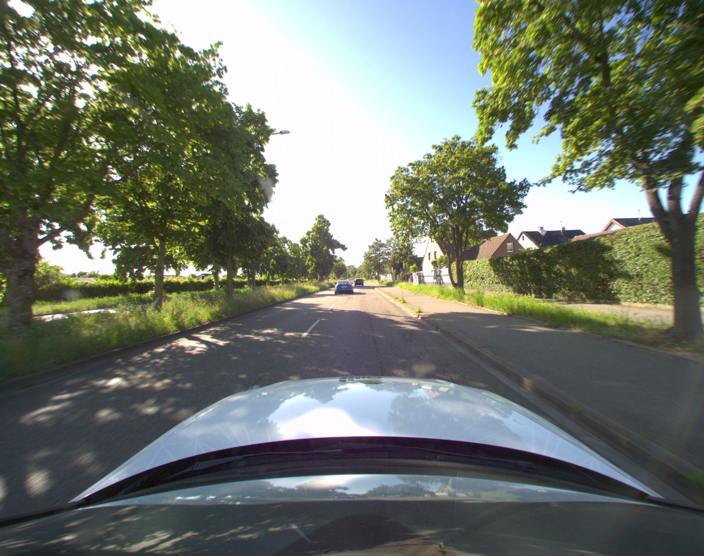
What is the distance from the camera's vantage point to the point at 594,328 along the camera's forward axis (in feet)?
17.4

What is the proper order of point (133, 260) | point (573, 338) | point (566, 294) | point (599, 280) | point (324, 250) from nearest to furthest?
point (573, 338), point (599, 280), point (566, 294), point (133, 260), point (324, 250)

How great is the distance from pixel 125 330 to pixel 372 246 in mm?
64791

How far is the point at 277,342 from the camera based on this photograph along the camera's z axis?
650 cm

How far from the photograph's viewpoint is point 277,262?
63.0 m

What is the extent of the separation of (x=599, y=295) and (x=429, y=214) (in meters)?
8.36

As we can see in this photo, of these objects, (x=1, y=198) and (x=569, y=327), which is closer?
(x=569, y=327)

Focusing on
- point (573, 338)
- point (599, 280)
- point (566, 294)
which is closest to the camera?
point (573, 338)

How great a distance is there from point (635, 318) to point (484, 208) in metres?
7.28

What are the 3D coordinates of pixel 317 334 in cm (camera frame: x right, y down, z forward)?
(-110, 158, 732)

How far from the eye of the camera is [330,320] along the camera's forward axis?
9728 mm

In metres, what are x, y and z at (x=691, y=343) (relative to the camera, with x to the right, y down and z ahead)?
(5.08, 1.01, 4.00)

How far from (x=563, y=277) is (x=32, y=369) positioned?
15.6 m

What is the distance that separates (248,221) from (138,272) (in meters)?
20.2

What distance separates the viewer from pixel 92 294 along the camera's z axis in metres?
28.2

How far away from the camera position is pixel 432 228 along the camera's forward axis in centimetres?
1563

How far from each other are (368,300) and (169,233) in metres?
12.2

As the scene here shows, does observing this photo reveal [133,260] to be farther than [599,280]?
Yes

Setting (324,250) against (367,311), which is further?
(324,250)

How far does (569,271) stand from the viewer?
416 inches

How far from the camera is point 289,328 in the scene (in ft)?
27.7

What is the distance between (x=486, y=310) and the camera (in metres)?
9.38

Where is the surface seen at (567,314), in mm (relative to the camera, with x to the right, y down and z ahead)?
(5209, 919, 6505)
